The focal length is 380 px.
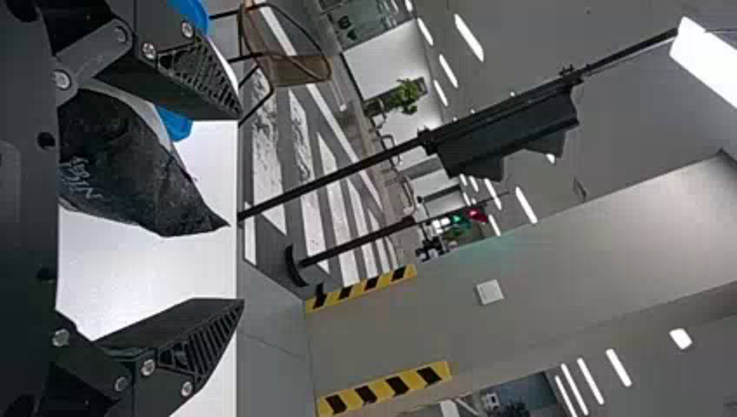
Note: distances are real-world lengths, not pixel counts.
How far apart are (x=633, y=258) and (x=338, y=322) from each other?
173.9 centimetres

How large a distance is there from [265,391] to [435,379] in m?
0.89

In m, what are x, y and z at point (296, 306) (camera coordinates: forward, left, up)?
(2.431, 0.503, -0.645)

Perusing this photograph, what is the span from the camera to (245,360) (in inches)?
67.83

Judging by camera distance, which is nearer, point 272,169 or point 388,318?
point 388,318

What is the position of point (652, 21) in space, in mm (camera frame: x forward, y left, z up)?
(2468, -1834, 1223)

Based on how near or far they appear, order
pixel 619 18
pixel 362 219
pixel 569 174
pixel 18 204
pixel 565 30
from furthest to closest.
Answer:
pixel 362 219
pixel 569 174
pixel 565 30
pixel 619 18
pixel 18 204

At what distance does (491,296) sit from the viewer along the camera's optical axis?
2.17 meters

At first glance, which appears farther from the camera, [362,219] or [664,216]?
[362,219]

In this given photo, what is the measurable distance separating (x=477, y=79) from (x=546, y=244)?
15.017ft

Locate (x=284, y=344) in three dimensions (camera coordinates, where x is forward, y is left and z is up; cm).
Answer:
(210.3, 50.4, -77.3)

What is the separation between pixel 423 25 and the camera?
6.22 meters

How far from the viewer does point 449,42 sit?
20.426 ft

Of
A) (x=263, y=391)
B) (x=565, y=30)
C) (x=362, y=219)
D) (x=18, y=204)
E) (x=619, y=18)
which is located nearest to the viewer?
(x=18, y=204)

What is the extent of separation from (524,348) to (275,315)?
4.477ft

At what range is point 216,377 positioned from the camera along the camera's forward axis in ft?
1.38

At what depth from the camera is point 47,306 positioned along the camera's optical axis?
0.304 feet

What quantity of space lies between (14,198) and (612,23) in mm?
3598

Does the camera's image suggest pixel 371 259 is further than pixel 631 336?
Yes

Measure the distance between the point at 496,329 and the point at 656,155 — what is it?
6.424 feet

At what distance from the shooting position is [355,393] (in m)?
2.15

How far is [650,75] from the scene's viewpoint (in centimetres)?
257.2

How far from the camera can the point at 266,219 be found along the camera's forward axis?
2.53 m
